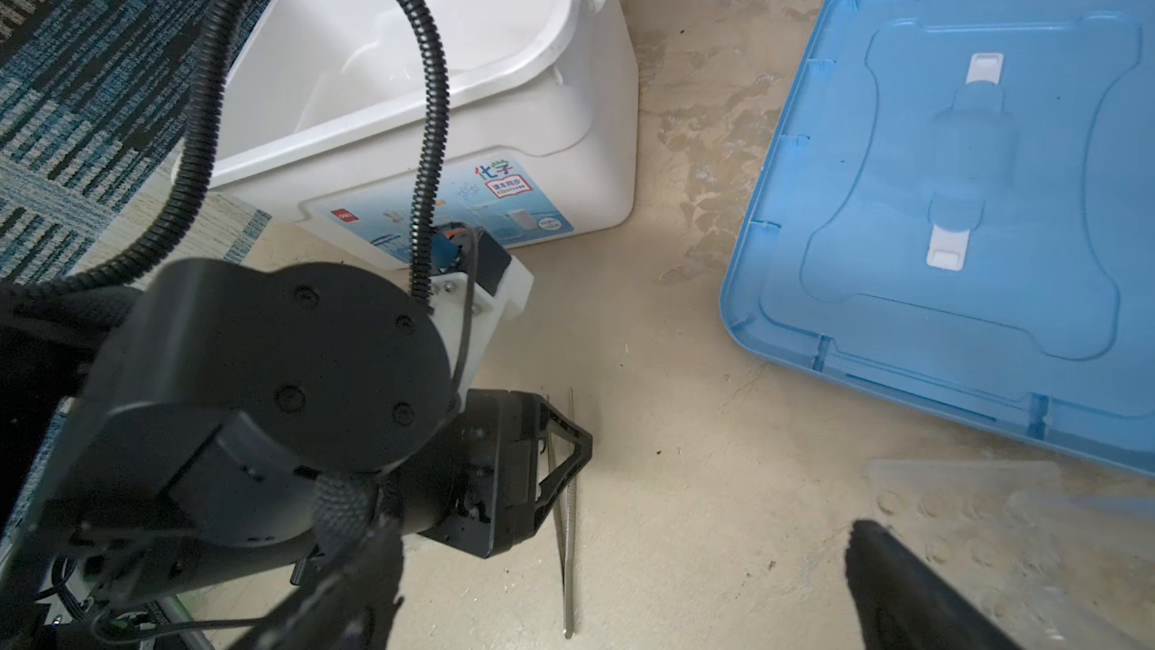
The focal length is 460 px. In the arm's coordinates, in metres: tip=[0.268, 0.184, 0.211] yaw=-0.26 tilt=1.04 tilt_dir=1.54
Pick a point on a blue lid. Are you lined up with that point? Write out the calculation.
Blue lid: pixel (1001, 256)
Where the gripper would land if lowered vertically: (749, 569)
Gap right in the image ≈ 0.168 m
Gap up in the image ≈ 0.146 m
Image right, in the arm's axes = (cos(yaw), sin(yaw)) = (cos(-0.26), sin(-0.26)) = (0.966, -0.257)
Image up, in the arm's axes = (-sin(yaw), cos(yaw)) = (0.257, 0.966)
Move = gap right * image right + gap up * image up = 0.168 * (0.966, -0.257) + 0.146 * (0.257, 0.966) = (0.200, 0.098) m
Target = tip + move = (0.268, 0.184) + (0.200, 0.098) = (0.468, 0.282) m
Distance to move = sqrt(0.200^2 + 0.098^2) = 0.223 m
Lined up (within 0.02 m)? 0.223 >= 0.02, so no
